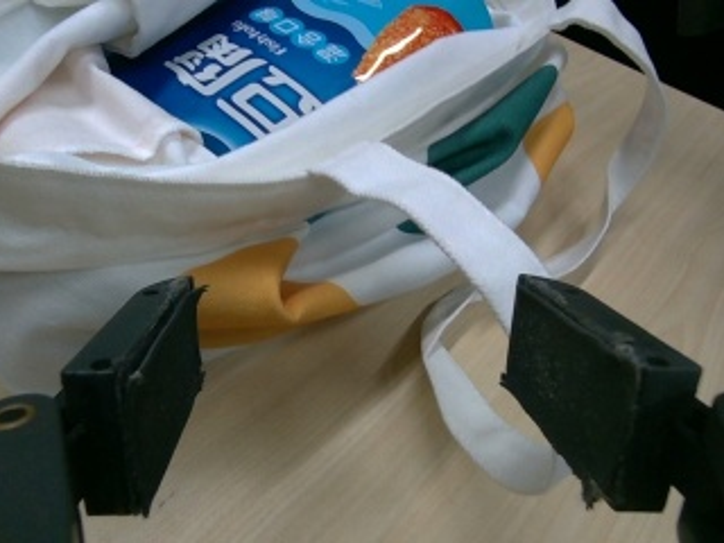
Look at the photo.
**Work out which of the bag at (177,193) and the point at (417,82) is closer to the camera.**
bag at (177,193)

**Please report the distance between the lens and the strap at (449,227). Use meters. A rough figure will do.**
0.11

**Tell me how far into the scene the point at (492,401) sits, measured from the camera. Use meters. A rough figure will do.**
0.22

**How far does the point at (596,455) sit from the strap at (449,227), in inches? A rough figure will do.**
2

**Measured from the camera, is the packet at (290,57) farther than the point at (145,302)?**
yes

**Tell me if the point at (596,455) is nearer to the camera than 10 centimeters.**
yes

